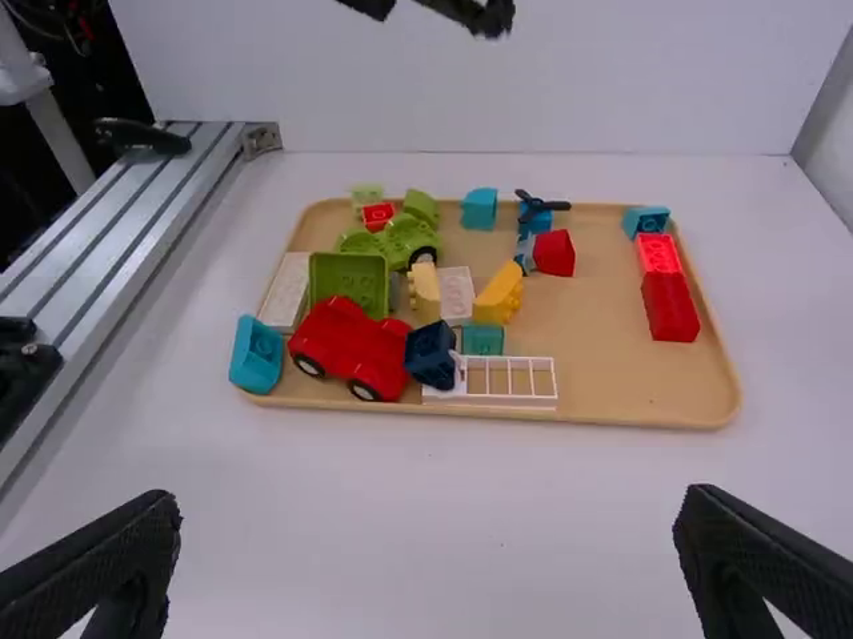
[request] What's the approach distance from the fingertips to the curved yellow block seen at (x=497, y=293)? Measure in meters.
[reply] 0.321 meters forward.
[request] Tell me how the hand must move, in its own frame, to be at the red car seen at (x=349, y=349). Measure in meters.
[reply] The fingertips will meet the red car seen at (x=349, y=349) after a gripper-frame move of 0.059 meters left, 0.109 meters down and 0.265 meters forward.
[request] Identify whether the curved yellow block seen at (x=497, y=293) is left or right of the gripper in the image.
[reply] Right, no doubt.
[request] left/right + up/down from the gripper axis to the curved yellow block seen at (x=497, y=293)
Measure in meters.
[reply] The gripper should go 0.054 meters right and 0.088 meters down.
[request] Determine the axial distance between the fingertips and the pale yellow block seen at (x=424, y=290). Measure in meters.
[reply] Around 0.326 meters to go.
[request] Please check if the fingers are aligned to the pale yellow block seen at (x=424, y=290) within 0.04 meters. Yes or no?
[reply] No
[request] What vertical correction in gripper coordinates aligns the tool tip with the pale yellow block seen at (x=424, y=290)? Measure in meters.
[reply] The up/down move of the end effector in its own frame that lines it up with the pale yellow block seen at (x=424, y=290) is 0.088 meters down.
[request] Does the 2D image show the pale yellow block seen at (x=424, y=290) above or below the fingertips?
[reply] In the 2D image, the pale yellow block seen at (x=424, y=290) is above the fingertips.
